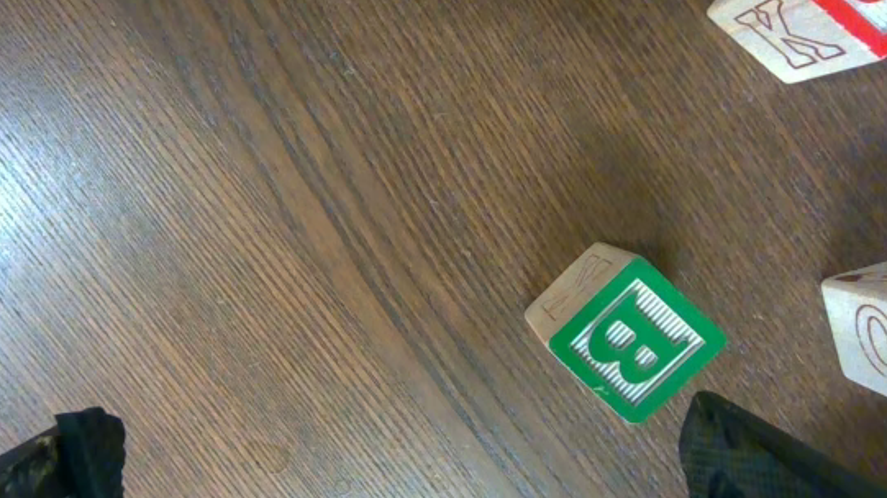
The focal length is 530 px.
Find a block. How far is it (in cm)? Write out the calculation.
Location: (617, 321)
Edges: (564, 271), (679, 385)
Span in the image = sqrt((679 - 564)^2 + (385 - 271)^2) = 162 px
True span ≈ 3.9 cm
Distance from the camera = focal length * true span / span in the image = 530 * 3.9 / 162 = 12.8 cm
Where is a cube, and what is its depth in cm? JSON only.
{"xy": [864, 294], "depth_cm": 13.0}
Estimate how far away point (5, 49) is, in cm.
15.7
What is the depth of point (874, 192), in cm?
14.2
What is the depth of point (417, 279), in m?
0.155
